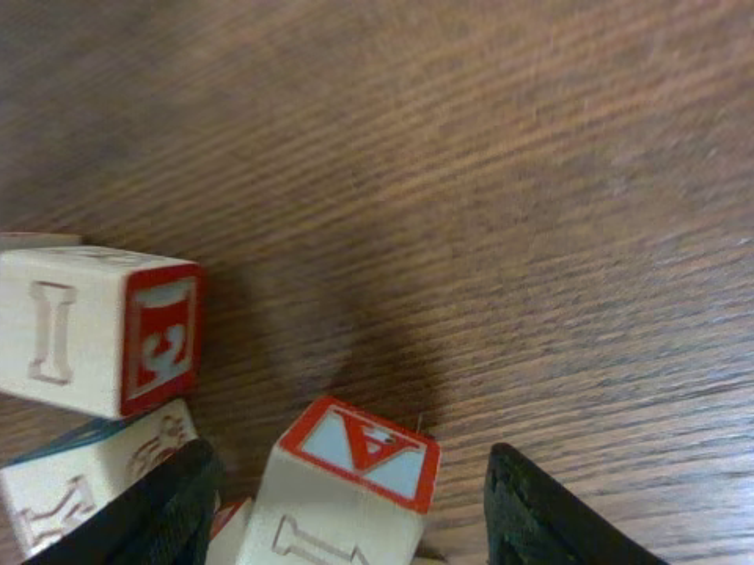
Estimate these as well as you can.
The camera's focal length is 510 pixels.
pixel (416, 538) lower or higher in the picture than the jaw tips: lower
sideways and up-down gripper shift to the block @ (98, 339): 48 mm left, 20 mm up
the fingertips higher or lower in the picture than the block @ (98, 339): lower
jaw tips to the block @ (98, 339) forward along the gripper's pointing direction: 12 mm
